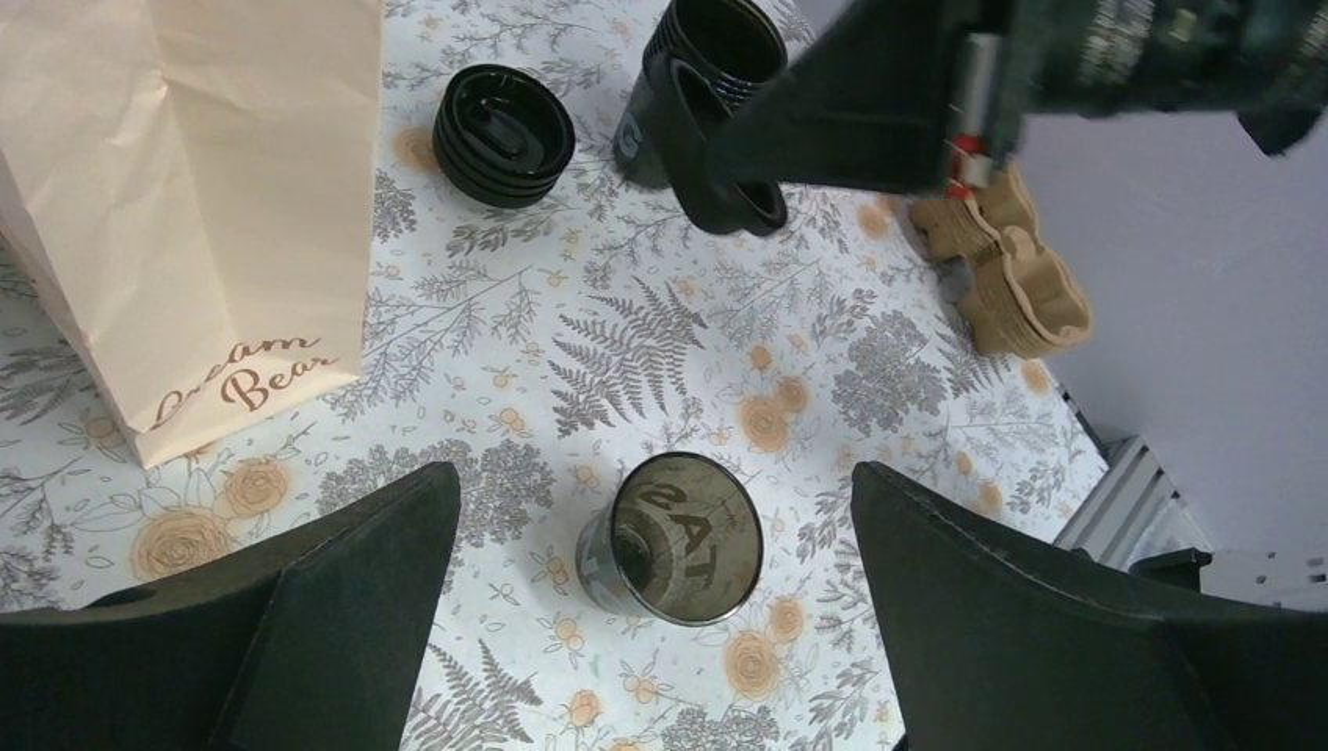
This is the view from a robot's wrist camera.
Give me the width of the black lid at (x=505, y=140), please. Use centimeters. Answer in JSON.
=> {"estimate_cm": 8.8}
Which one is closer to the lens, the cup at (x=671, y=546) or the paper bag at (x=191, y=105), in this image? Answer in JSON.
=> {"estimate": "paper bag"}
